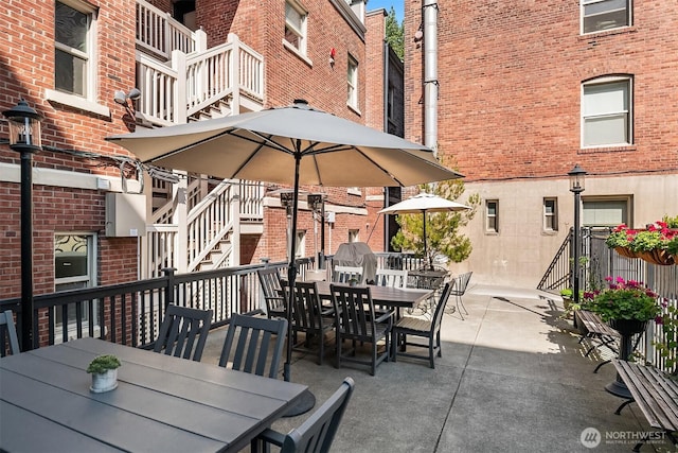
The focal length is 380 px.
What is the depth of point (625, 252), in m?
3.961
